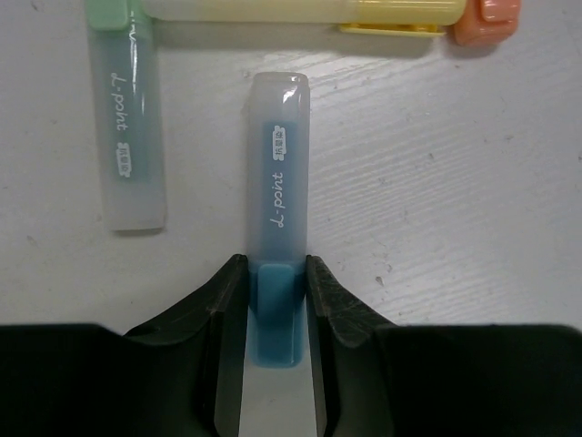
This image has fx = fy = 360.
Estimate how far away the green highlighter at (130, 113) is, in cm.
14.6
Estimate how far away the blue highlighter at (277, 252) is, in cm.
14.1
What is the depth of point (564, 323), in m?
0.16
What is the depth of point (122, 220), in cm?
14.9
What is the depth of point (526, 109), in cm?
15.2
